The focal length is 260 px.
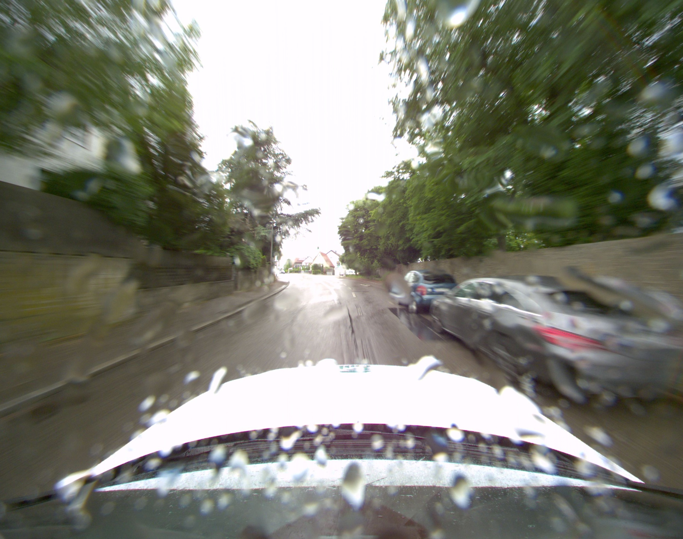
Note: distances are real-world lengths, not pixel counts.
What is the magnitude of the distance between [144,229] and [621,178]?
13840mm

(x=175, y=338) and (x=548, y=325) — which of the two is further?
(x=175, y=338)

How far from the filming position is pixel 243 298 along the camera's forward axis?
12.9 metres

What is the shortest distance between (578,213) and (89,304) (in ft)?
40.3

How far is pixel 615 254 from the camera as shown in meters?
6.01

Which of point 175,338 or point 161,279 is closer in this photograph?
point 175,338

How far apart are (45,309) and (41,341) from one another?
0.60 metres

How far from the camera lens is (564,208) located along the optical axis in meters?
6.99

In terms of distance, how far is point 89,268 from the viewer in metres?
6.01

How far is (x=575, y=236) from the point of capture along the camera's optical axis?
282 inches

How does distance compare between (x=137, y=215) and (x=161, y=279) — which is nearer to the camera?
(x=137, y=215)

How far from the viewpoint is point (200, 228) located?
9801 mm

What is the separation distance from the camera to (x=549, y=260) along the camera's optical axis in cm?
804

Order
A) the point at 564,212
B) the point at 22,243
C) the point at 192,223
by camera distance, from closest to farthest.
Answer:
the point at 22,243
the point at 564,212
the point at 192,223

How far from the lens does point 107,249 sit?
6.49 meters

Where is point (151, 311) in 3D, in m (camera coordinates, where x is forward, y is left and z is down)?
(7.90, 6.03, 1.32)

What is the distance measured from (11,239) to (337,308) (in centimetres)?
812

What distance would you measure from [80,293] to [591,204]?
486 inches

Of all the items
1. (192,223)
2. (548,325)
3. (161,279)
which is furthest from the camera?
(192,223)

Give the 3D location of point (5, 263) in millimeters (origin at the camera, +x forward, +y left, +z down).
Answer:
(4507, 6010, -71)

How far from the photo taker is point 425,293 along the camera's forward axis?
862cm

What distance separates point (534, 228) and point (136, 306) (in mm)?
12385

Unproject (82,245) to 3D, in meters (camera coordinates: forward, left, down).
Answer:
(5.91, 6.09, -0.51)
